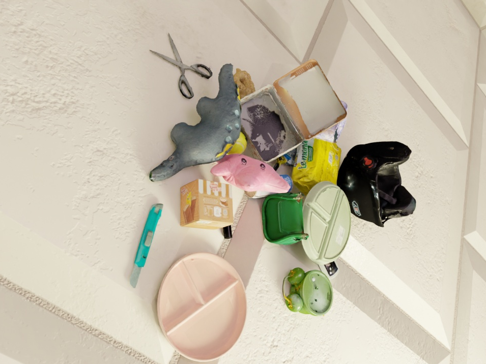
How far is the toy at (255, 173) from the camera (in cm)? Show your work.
Opposite edges: (216, 164), (289, 189)
Physical size: about 18.3 cm
Apparent size = sqrt((289 - 216)^2 + (189 - 164)^2) = 77 px
Focal length: about 470 px
Depth = focal length * physical size / apparent size = 470 * 18.3 / 77 = 111.7 cm
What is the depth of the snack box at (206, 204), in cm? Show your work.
Opposite edges: (180, 204), (232, 204)
Physical size: about 11.9 cm
Apparent size = 232 - 180 = 52 px
Depth = focal length * physical size / apparent size = 470 * 11.9 / 52 = 107.6 cm
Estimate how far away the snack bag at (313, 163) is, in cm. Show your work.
Opposite edges: (305, 140), (305, 195)
Physical size: about 16.0 cm
Apparent size = 195 - 140 = 55 px
Depth = focal length * physical size / apparent size = 470 * 16.0 / 55 = 136.7 cm
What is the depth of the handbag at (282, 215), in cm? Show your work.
Opposite edges: (285, 193), (285, 245)
Physical size: about 13.2 cm
Apparent size = 245 - 193 = 52 px
Depth = focal length * physical size / apparent size = 470 * 13.2 / 52 = 119.3 cm
